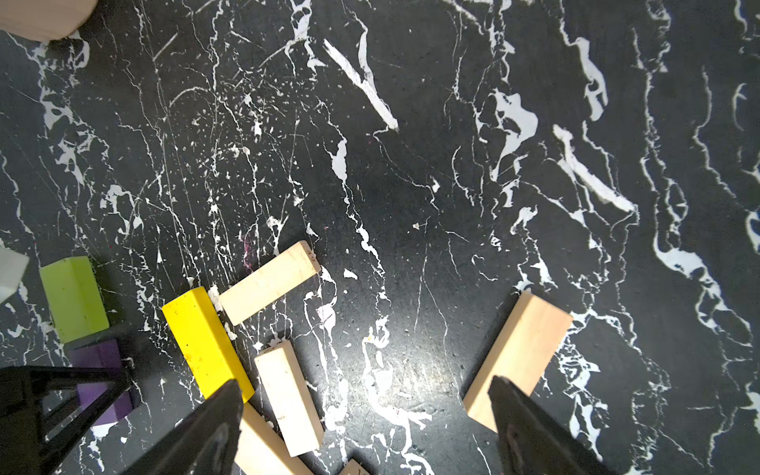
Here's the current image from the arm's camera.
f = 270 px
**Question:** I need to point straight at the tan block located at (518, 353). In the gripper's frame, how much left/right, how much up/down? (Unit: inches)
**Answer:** right 3.9in / down 2.1in

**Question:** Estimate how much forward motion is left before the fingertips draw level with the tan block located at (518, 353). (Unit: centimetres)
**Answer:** 6.5cm

